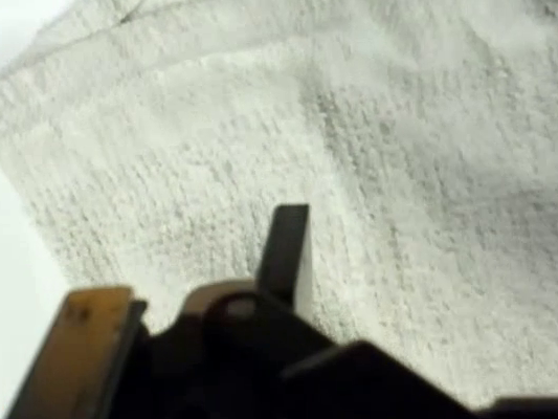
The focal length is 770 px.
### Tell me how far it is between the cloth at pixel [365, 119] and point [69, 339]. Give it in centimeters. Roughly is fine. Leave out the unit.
13

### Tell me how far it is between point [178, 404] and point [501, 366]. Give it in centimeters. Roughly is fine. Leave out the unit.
14

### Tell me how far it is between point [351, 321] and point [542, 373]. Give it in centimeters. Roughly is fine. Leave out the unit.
6

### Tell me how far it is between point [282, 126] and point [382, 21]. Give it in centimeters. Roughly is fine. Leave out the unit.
5

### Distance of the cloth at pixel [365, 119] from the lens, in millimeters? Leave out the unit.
221

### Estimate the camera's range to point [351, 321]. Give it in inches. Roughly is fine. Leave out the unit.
10

